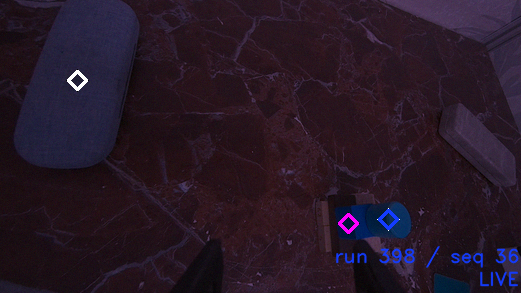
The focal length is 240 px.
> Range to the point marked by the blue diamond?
~8.7 inches
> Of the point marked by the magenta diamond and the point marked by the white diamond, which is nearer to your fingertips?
the point marked by the magenta diamond
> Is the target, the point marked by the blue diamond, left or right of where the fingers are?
right
